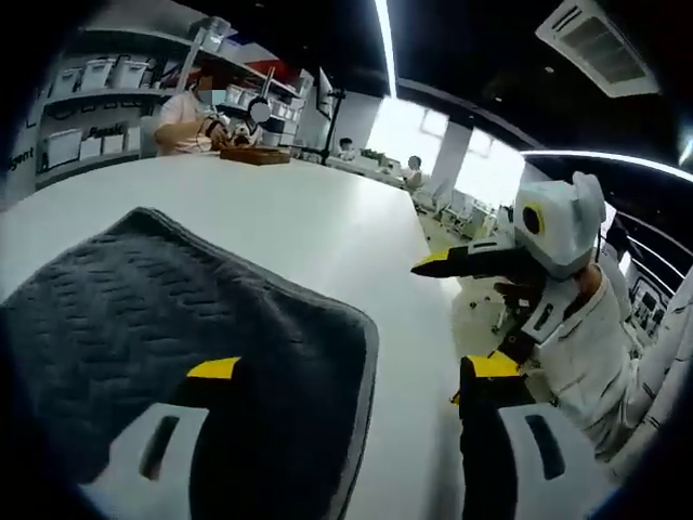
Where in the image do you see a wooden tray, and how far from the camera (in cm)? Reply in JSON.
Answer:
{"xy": [253, 154], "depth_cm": 90.1}

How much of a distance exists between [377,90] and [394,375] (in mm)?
5943

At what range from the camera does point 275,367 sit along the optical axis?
0.133 metres

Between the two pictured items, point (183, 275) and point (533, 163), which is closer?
point (183, 275)

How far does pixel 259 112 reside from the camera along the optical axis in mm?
1876

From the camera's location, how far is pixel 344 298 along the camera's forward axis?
0.242 metres

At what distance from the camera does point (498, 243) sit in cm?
20.9

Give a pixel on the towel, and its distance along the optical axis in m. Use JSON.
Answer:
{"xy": [162, 326], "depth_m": 0.121}

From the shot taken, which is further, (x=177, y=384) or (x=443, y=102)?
(x=443, y=102)

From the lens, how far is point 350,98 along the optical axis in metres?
4.634

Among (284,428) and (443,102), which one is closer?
(284,428)

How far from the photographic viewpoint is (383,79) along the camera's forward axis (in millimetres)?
3846

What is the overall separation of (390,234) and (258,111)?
2267 mm

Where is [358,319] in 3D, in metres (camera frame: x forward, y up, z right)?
(0.207, -0.053, 0.007)

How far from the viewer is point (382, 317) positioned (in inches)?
9.11

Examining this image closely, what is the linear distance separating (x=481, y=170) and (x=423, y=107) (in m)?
2.118

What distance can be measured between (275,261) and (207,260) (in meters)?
0.085

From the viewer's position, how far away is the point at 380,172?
3.088 metres

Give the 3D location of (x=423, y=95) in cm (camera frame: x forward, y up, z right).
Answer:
(412.5, 382.9, 169.5)
